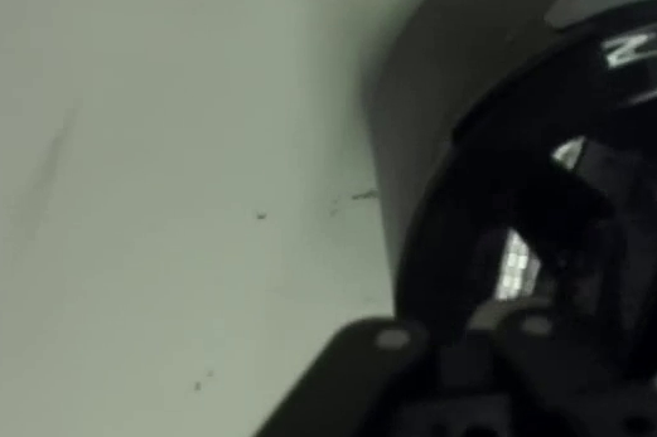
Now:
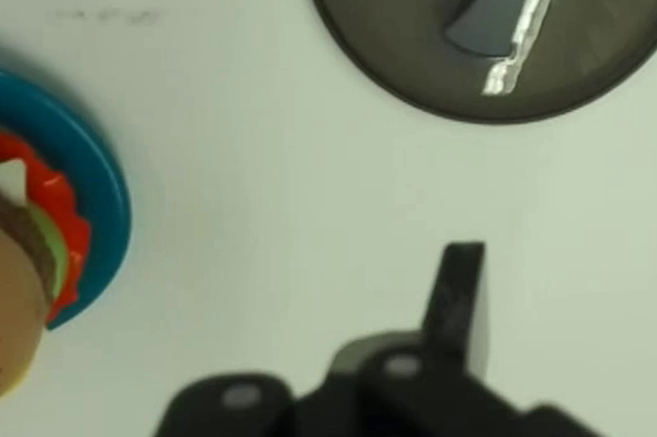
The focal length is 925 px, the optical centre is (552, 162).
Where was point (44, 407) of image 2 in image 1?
out of view
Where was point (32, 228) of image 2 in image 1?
out of view
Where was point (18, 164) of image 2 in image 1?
out of view
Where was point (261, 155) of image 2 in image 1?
out of view
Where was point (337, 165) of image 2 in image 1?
out of view
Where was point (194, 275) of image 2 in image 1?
out of view
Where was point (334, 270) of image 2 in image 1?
out of view
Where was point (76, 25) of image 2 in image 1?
out of view
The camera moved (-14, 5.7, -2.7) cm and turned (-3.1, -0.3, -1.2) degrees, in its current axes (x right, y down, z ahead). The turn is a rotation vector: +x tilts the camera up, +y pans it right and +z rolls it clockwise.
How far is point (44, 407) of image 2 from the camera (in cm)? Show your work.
Match in image 1: out of view, so can't triangulate
Depth by eye: about 29.8 cm
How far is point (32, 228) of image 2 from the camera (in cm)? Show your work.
Match in image 1: out of view, so can't triangulate
Depth by eye: about 23.0 cm
